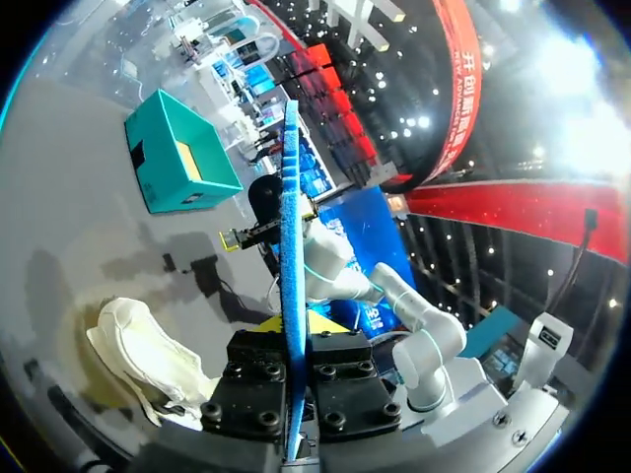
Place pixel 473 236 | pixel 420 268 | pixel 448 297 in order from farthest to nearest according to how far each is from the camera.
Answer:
1. pixel 420 268
2. pixel 448 297
3. pixel 473 236

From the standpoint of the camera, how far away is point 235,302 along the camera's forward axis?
59.6 cm

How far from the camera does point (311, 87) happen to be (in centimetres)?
590.7

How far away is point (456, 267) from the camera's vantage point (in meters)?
5.494

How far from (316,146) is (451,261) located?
597.9 cm

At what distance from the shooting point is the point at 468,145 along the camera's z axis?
135.74 inches

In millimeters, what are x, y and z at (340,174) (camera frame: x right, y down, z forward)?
(1080, -2080, 6847)

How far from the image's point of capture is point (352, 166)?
6.693 m

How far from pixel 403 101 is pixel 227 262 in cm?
604.7

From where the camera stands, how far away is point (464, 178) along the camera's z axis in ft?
13.155

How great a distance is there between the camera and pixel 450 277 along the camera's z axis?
5.943m

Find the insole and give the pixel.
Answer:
(291, 227)

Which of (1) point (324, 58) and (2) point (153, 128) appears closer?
(2) point (153, 128)

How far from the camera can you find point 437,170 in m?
4.386

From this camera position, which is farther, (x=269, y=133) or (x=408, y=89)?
(x=269, y=133)

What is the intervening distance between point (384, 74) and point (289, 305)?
21.913ft

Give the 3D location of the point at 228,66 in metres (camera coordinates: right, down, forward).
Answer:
(-2.228, -4.689, 4.014)

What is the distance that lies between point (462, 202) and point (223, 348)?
516.1 centimetres
